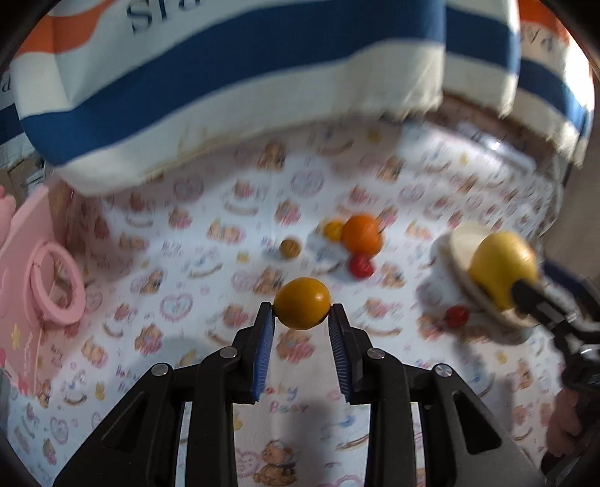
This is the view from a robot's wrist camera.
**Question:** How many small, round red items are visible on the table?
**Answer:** Two small, round red items are visible on the table.

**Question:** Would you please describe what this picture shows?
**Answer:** The picture shows a gripper grasping a round fruit above a patterned tablecloth, with several other fruit-like items and a plate behind it, a pink object at the left, and a striped cloth hanging at the top.

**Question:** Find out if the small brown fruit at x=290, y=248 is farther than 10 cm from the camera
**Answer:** yes

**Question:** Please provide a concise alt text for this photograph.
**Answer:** A black gripper holds a round yellow-orange fruit above a cloth printed with cartoon bears and hearts.

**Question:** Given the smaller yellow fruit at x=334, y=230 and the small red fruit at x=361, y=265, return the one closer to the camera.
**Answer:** the small red fruit

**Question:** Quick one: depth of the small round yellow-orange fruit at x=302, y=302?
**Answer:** 11.0 cm

